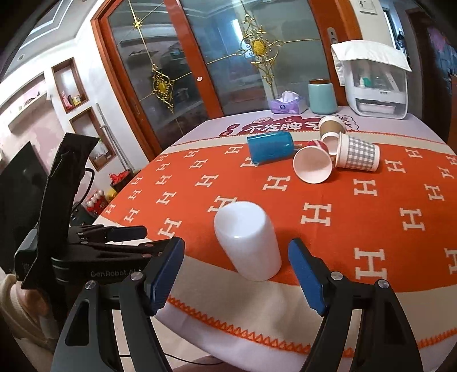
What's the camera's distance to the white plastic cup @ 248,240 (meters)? 0.173 m
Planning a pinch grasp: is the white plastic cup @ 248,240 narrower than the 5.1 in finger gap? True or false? True
